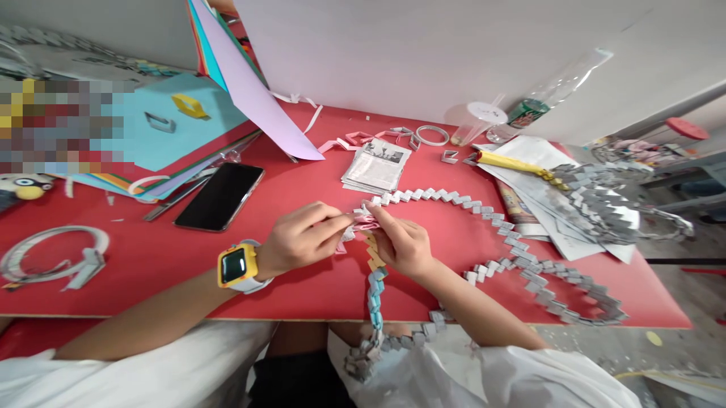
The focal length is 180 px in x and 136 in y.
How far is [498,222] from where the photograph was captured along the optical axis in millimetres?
335

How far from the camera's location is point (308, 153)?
0.36m

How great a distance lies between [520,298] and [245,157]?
58.6cm

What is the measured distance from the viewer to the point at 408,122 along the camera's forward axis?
1.616ft

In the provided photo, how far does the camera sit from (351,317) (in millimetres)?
248

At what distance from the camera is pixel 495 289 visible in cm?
30.0

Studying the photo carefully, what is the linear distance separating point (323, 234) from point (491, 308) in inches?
9.79

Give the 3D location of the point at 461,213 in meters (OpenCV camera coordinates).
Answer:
(0.197, 0.023, 0.368)

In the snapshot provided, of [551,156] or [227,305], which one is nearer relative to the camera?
[227,305]

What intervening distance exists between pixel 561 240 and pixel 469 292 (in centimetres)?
28.9

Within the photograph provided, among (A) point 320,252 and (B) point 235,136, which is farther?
(B) point 235,136

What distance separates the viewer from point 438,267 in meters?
0.22

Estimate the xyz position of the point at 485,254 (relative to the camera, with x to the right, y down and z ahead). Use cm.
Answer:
(21.6, 11.8, 32.4)

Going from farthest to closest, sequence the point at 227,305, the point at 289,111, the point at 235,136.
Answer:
the point at 289,111 > the point at 235,136 > the point at 227,305

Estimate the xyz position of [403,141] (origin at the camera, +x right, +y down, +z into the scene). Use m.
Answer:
(0.090, -0.210, 0.436)

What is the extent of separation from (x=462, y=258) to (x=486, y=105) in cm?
42.9

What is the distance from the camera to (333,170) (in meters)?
0.37

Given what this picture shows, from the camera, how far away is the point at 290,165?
13.99 inches

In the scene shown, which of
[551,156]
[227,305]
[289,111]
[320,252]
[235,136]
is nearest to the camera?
[320,252]

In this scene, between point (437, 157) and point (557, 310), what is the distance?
41.4cm

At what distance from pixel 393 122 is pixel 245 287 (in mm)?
544

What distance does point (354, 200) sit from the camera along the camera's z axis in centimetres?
33.7

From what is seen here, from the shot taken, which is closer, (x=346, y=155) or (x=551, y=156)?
(x=346, y=155)
